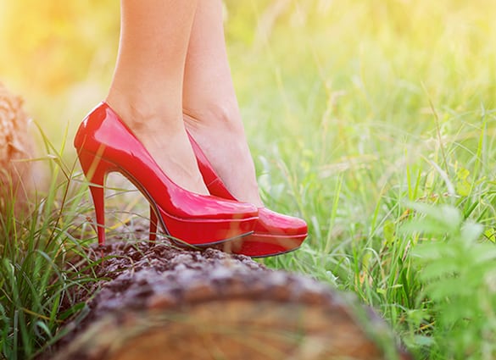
how much further is pixel 208,169 than the fallen tree log at 217,311 from the cam
1: 99 millimetres
2: 207 millimetres
3: 432 millimetres
Answer: 3: 432 millimetres
Tell me how far into the scene the red high heel shoe at 153,184 sits, measured from the camera.
1: 1080 millimetres
2: 1555 millimetres
Answer: 1: 1080 millimetres
Pixel 206,142 is how far from the camera?
1: 2525 millimetres
2: 1188 millimetres
Answer: 2: 1188 millimetres
